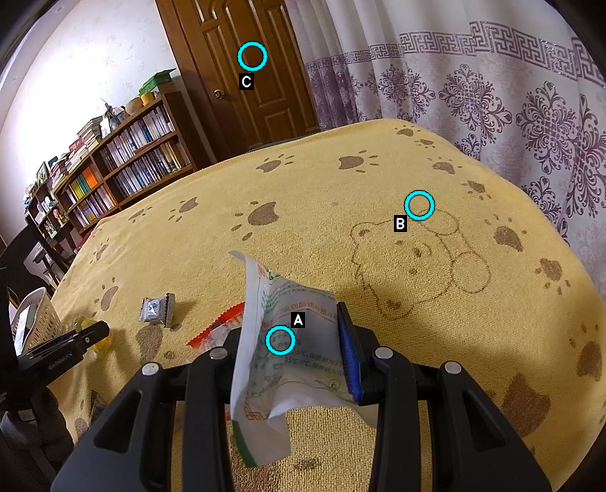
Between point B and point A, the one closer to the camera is point A.
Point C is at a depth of 1080 mm.
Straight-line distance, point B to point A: 185 mm.
